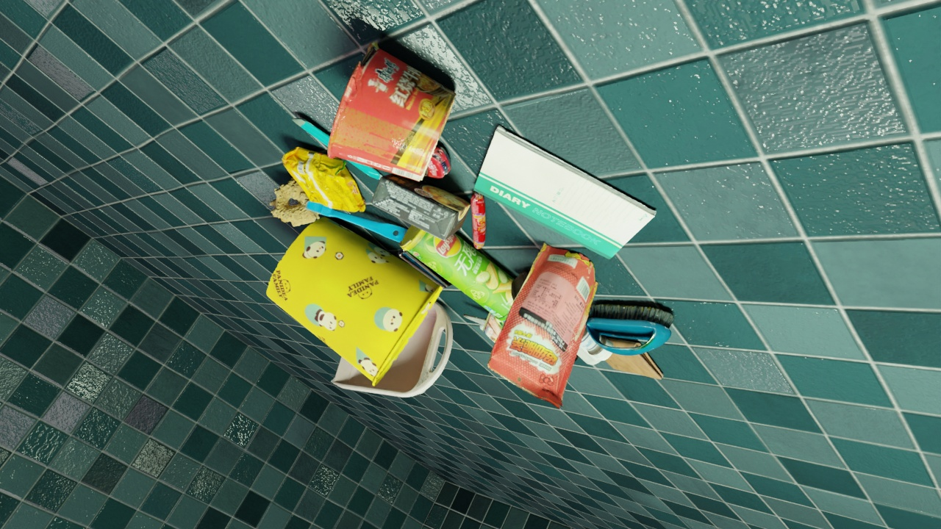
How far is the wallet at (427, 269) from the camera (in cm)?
112.5
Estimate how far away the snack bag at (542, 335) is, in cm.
92.6
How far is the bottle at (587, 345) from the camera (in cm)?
106.5
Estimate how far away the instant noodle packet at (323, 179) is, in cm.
107.5
